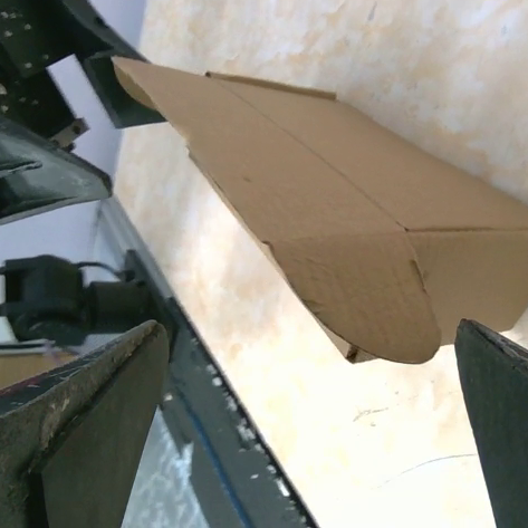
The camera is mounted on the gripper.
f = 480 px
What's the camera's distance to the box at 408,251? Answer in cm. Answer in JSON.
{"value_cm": 14.1}

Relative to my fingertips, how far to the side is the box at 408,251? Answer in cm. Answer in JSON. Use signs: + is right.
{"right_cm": 2.8}

